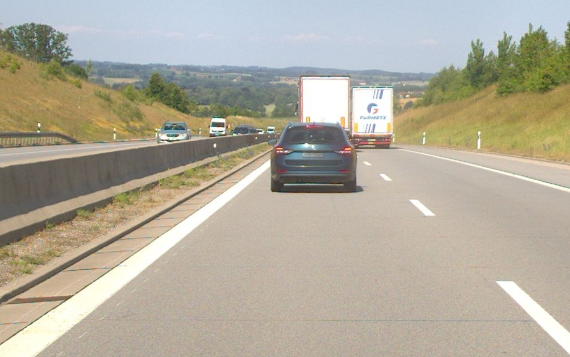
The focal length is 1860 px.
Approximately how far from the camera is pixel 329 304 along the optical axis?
15.2m

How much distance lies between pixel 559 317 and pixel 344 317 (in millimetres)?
1666

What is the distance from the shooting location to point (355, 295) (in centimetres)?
1585

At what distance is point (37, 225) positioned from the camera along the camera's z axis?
22062 millimetres

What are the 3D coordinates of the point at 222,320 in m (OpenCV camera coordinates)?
(-0.47, 1.06, 14.04)

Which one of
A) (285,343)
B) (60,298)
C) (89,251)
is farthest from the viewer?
(89,251)

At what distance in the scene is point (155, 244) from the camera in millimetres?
22637

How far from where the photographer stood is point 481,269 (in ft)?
61.5

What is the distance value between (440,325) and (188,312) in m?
2.10

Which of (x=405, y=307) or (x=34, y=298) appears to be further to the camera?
(x=34, y=298)

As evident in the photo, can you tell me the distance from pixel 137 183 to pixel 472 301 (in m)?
18.5

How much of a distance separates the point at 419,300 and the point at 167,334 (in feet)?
10.4

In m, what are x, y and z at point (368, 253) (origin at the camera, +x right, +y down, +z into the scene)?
(0.94, 0.84, 20.95)

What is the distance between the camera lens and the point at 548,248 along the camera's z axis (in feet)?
71.8

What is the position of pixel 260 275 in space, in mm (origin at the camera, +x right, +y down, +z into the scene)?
(-237, 927, 17834)

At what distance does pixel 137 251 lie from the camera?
2152 centimetres

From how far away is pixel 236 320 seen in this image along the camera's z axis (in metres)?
14.0

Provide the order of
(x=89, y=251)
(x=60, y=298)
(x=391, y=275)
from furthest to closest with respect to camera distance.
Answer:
(x=89, y=251) → (x=391, y=275) → (x=60, y=298)

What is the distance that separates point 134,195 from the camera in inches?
1249

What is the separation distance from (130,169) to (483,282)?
16.6 m

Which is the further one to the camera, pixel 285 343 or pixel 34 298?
pixel 34 298

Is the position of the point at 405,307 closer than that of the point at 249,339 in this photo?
No

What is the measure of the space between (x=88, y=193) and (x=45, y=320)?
520 inches
